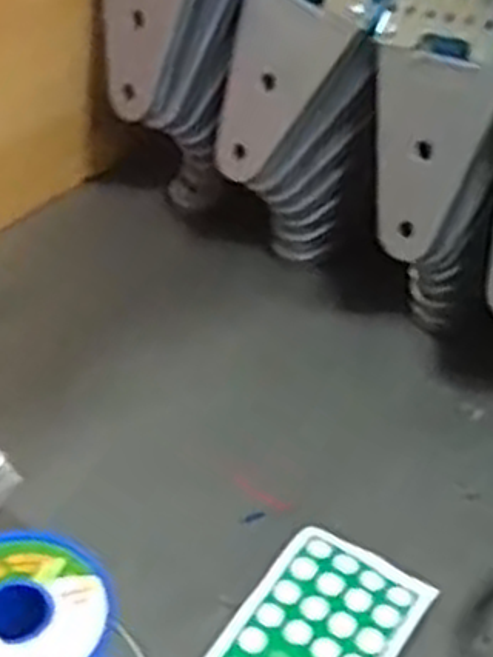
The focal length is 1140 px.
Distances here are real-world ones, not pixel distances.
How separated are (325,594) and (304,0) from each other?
26.9 cm

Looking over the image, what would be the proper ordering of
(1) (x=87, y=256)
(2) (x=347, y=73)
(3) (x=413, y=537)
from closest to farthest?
(3) (x=413, y=537)
(2) (x=347, y=73)
(1) (x=87, y=256)

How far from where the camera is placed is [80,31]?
60.1 cm

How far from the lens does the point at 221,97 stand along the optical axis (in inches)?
22.57

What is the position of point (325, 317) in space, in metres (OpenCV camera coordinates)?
(0.042, -0.006, 0.595)

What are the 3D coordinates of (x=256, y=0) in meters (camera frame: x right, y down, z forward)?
(0.005, -0.158, 0.550)

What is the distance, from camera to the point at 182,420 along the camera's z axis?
531 millimetres

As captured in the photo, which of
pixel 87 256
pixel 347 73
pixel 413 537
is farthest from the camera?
pixel 87 256

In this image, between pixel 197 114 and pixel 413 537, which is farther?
pixel 197 114

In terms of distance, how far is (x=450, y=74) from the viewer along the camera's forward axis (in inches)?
19.78

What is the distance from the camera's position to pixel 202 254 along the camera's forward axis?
61.5 cm

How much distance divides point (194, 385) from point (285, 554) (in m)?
0.106

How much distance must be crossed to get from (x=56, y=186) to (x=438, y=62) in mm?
241

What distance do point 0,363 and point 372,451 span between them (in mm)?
181

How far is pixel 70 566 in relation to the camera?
40.5 cm

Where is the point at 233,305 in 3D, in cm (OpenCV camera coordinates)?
(-0.7, -1.2, 58.9)

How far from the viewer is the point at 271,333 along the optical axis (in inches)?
22.80

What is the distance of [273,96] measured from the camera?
1.799 feet

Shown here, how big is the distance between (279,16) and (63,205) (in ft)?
0.588

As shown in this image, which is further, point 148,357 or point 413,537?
point 148,357

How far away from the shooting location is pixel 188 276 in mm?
601

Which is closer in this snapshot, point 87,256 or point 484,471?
point 484,471

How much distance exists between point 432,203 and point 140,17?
0.574 feet
